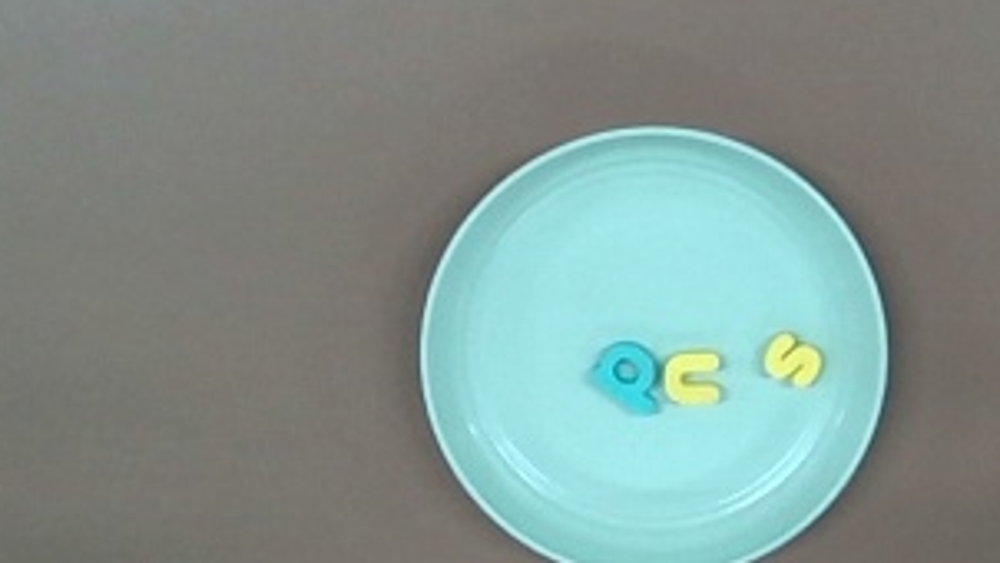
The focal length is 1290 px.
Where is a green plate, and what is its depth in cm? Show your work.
Location: (567, 468)
Opposite edges: (418, 354), (889, 354)
Size in the image = 889 − 418 = 471 px
Actual size ≈ 20.0 cm
Depth = focal length × actual size ÷ size in the image = 1290 × 20.0 ÷ 471 = 54.8 cm
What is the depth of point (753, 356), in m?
0.564
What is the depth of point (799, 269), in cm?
55.4
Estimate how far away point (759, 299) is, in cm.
55.9
